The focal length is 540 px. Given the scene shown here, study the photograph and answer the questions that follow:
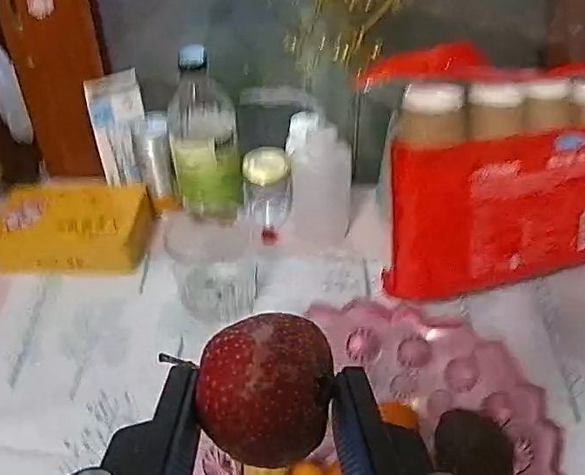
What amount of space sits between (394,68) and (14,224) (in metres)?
0.443

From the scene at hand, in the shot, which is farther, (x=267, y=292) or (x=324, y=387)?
(x=267, y=292)

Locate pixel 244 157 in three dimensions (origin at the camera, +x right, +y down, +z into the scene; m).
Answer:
(-0.057, -0.095, 0.628)

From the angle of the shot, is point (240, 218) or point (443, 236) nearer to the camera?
point (443, 236)

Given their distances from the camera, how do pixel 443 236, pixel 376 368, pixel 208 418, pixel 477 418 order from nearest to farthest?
pixel 208 418, pixel 477 418, pixel 376 368, pixel 443 236

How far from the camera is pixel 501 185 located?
0.464m

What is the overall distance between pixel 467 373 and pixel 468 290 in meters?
0.118

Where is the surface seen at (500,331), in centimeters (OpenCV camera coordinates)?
(20.4, 9.0, 49.2)

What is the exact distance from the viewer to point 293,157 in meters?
0.539

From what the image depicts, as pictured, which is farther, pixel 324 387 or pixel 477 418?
pixel 477 418

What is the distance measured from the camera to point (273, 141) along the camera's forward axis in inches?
24.97

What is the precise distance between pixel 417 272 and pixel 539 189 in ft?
0.475

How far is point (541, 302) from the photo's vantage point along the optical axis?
0.516 meters

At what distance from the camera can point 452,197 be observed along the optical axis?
0.460 metres

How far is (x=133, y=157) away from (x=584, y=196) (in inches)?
20.37

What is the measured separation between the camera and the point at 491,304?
51.7 centimetres

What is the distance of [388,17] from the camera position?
555mm

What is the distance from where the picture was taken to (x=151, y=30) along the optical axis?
0.583m

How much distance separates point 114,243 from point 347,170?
25.3cm

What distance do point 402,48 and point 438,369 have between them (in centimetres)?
36.1

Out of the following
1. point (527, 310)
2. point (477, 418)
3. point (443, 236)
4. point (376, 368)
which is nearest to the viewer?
point (477, 418)

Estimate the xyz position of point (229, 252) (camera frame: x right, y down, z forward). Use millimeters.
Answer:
(-66, 16, 561)

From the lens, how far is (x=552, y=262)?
511mm
